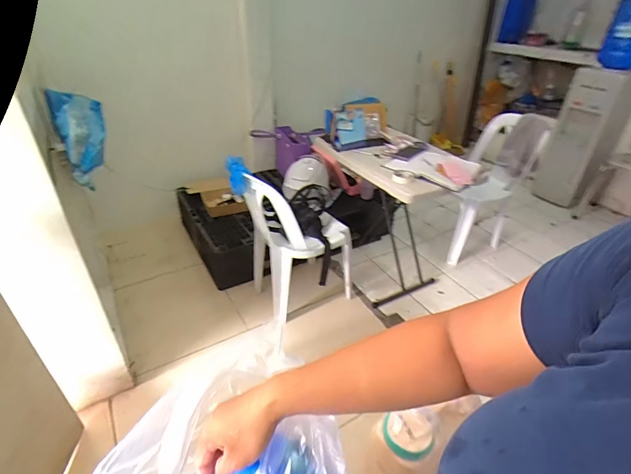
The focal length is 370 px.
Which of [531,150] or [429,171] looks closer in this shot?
[429,171]

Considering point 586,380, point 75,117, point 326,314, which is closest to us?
point 586,380

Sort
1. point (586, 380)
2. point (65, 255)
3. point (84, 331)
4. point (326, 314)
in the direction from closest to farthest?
point (586, 380) < point (65, 255) < point (84, 331) < point (326, 314)

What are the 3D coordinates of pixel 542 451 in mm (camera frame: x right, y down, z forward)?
(105, 99, 170)

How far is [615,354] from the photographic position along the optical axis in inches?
6.93

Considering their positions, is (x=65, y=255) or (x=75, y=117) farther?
(x=75, y=117)

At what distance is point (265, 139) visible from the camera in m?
2.406

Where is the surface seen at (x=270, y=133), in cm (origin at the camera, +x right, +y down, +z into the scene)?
(-29.1, -66.3, 237.3)

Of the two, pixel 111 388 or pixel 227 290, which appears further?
pixel 227 290

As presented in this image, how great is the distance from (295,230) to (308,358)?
682 millimetres

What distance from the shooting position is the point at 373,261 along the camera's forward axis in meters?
2.180

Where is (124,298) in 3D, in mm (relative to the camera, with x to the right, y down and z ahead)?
(-950, 307, 1826)

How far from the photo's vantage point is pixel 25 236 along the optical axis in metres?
1.017

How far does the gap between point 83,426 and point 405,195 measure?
4.638 ft

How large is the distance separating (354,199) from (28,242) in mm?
1624

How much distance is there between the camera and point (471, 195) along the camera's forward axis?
194.3 centimetres

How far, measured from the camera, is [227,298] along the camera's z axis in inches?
75.69

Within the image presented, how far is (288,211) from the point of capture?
1386 mm

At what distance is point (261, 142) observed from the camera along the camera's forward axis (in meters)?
2.432

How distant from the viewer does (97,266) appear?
6.045 ft

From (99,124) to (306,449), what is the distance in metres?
1.532

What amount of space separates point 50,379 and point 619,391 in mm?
1408

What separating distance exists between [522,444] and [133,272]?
2.254m
